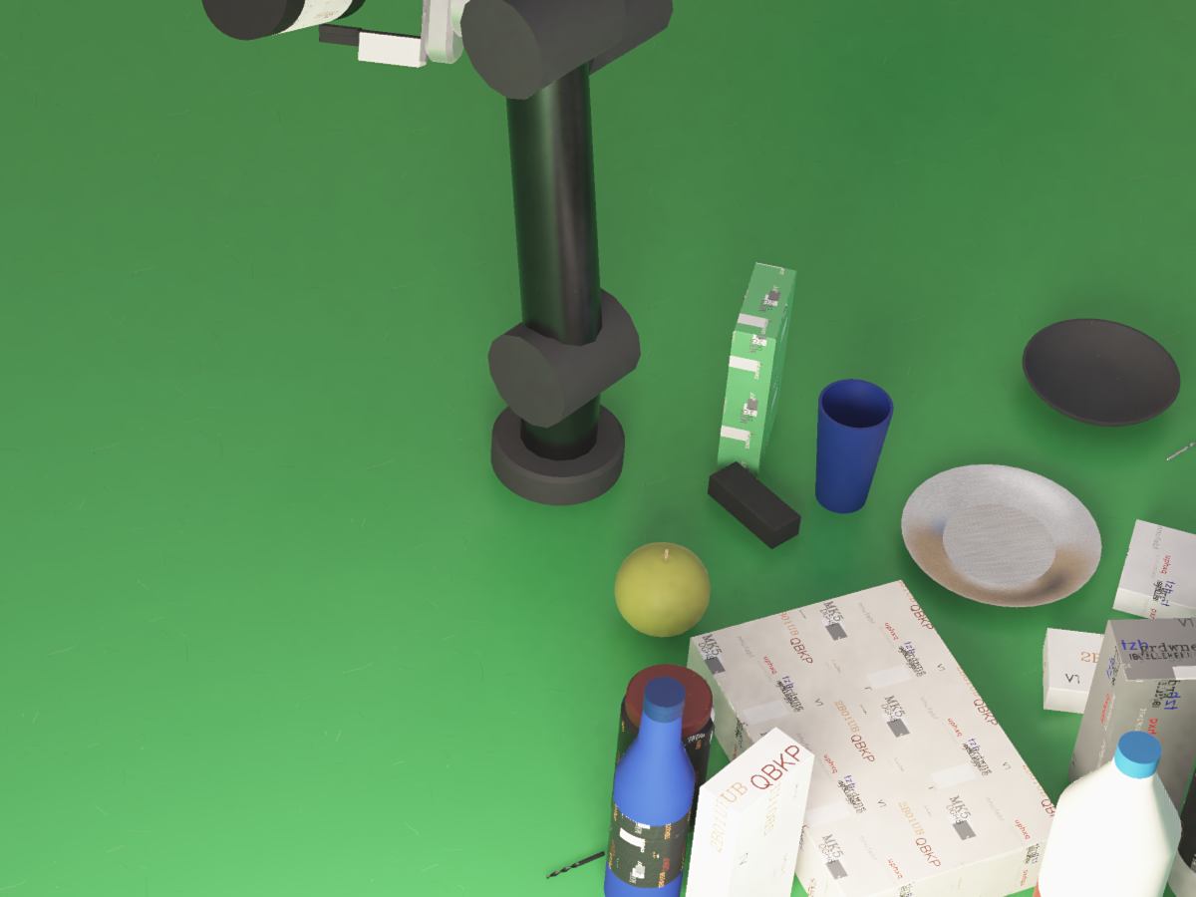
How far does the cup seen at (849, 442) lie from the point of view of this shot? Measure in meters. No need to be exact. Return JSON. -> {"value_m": 2.5}
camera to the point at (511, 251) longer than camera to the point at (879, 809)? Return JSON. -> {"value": true}
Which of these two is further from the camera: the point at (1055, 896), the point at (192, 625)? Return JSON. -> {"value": "point at (192, 625)"}
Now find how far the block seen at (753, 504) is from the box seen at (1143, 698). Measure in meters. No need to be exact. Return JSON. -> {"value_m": 0.5}
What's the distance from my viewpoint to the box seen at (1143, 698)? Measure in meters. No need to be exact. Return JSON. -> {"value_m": 2.2}
